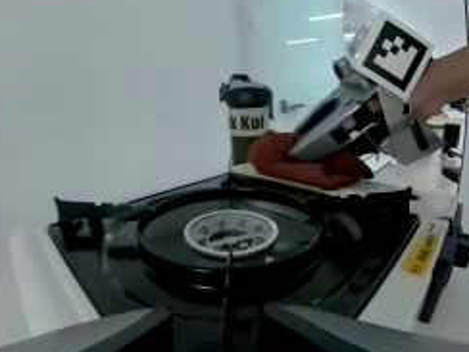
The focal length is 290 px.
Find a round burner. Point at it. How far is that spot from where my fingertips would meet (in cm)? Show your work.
Where the fingertips would meet: pixel (235, 298), depth ~ 11.0 cm
Round burner: pixel (231, 235), depth ~ 17.5 cm
Forward = object depth - fingertip depth = 17.5 - 11.0 = 6.5 cm
Right of the fingertips ~ 0.2 cm
Down from the fingertips ~ -1.0 cm
Total distance = sqrt(forward**2 + right**2 + down**2) = sqrt(6.5**2 + 0.2**2 + (-1.0)**2) = 6.6 cm
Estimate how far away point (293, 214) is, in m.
0.195
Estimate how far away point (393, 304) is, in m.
0.117
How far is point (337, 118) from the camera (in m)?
0.293
